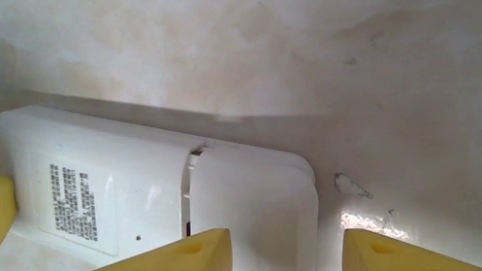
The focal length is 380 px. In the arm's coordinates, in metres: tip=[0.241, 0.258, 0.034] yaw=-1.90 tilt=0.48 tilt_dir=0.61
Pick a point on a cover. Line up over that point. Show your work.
Cover: pixel (257, 206)
Going straight down, the gripper lands at: (299, 231)
Gap right in the image: about -0.011 m
Gap up in the image: about 0.006 m
Image right, in the arm's axes = (cos(yaw), sin(yaw)) = (cos(-1.90), sin(-1.90)) = (-0.323, -0.946)
Image up, in the arm's axes = (-sin(yaw), cos(yaw)) = (0.946, -0.323)
Move = gap right * image right + gap up * image up = -0.011 * (-0.323, -0.946) + 0.006 * (0.946, -0.323) = (0.009, 0.008) m
New position = tip + move = (0.241, 0.258) + (0.009, 0.008) = (0.250, 0.266) m
Length of the move = sqrt(0.009^2 + 0.008^2) = 0.012 m
Lined up before the move (within 0.02 m)? 0.012 < 0.02, so yes
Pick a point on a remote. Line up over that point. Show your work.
Remote: pixel (102, 158)
Going straight down, the gripper lands at: (299, 231)
Gap right in the image: about -0.067 m
Gap up in the image: about 0.012 m
Image right, in the arm's axes = (cos(yaw), sin(yaw)) = (cos(-1.90), sin(-1.90)) = (-0.323, -0.946)
Image up, in the arm's axes = (-sin(yaw), cos(yaw)) = (0.946, -0.323)
Move = gap right * image right + gap up * image up = -0.067 * (-0.323, -0.946) + 0.012 * (0.946, -0.323) = (0.033, 0.060) m
New position = tip + move = (0.241, 0.258) + (0.033, 0.060) = (0.274, 0.318) m
Length of the move = sqrt(0.033^2 + 0.060^2) = 0.068 m
Lined up before the move (within 0.02 m)? 0.068 >= 0.02, so no
